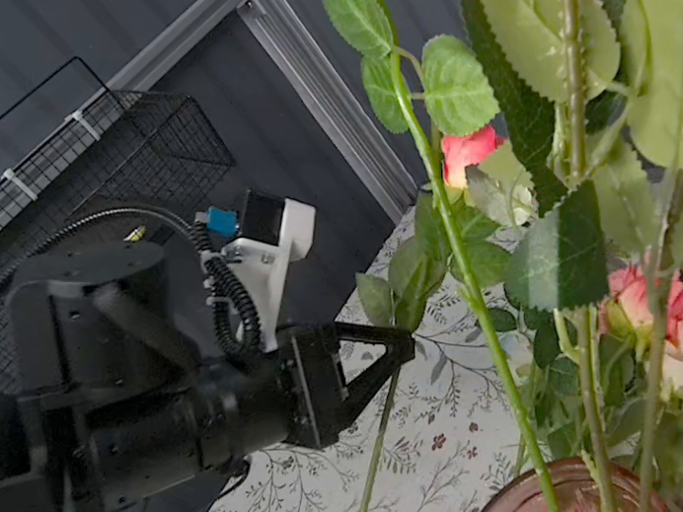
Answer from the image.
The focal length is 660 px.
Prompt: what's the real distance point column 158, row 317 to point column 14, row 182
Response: Somewhere around 49.6 centimeters.

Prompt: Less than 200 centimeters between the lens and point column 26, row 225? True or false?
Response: True

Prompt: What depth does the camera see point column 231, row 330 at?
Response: Depth: 39.0 centimeters.

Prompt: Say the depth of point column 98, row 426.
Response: It's about 33.5 centimeters away.

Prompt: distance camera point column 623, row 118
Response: I'd estimate 17.5 centimeters.

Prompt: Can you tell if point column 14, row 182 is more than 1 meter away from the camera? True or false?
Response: False

